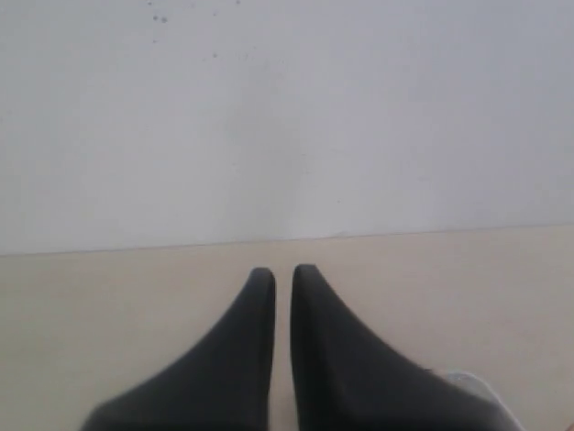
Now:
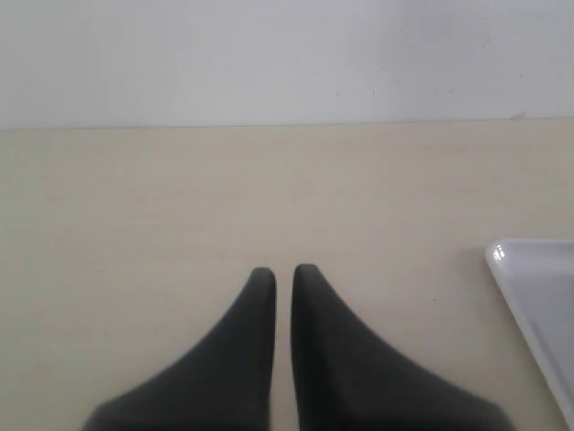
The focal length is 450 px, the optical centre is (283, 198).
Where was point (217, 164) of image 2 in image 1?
[31, 312]
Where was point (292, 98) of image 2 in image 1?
[125, 226]
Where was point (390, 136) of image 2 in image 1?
[226, 262]
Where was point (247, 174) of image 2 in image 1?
[66, 324]
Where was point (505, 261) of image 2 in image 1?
hidden
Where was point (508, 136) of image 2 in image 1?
[331, 258]
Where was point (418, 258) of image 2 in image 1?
hidden
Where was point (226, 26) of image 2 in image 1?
[47, 157]
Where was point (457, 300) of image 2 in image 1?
out of view
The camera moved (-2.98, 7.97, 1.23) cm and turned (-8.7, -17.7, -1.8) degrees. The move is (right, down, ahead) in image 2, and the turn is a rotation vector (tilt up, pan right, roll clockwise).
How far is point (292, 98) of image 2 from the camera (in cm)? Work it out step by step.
In image 1: (125, 226)
Lens distortion: small
With the camera's turn undone = (125, 226) rotated by (8.7, 17.7, 1.8) degrees = (270, 155)
Parallax in y = 155 - 98 = 57 px
Pixels from centre = 155 - 198 = -43 px
Depth = (focal length * move down - pixels from centre * move ahead) / parallax = (450 * 7.97 - (-43) * 1.23) / 57 = (3586.5 - (-52.89)) / 57 = 3639.39 / 57 = 63.8 cm
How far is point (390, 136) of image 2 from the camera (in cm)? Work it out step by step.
In image 1: (226, 262)
Lens distortion: small
With the camera's turn undone = (226, 262) rotated by (8.7, 17.7, 1.8) degrees = (365, 193)
Parallax in y = 193 - 136 = 57 px
Pixels from centre = 193 - 198 = -5 px
Depth = (focal length * move down - pixels from centre * move ahead) / parallax = (450 * 7.97 - (-5) * 1.23) / 57 = (3586.5 - (-6.15)) / 57 = 3592.65 / 57 = 63.0 cm
